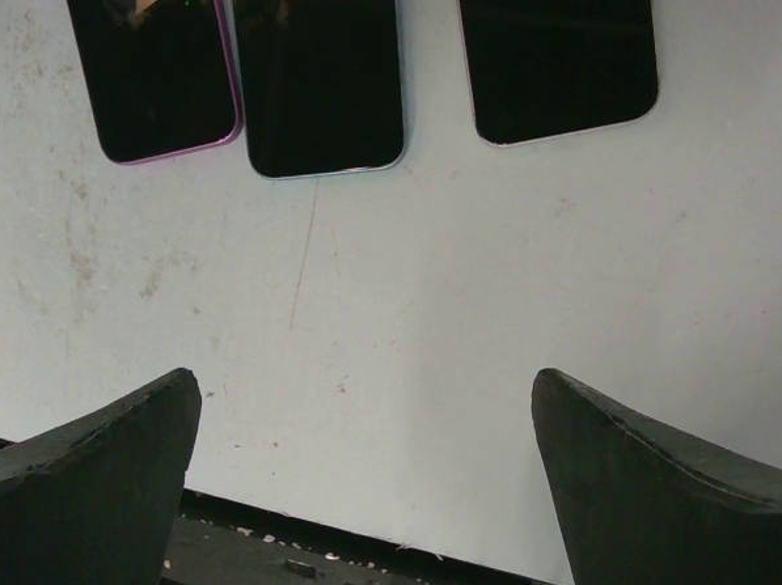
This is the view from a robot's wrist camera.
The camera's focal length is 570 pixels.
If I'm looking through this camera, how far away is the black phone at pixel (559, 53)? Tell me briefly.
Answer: The range from the camera to the black phone at pixel (559, 53) is 0.217 m.
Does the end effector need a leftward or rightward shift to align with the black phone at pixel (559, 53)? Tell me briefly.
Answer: The black phone at pixel (559, 53) is positioned to the gripper's right.
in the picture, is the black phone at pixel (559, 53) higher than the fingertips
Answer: Yes.
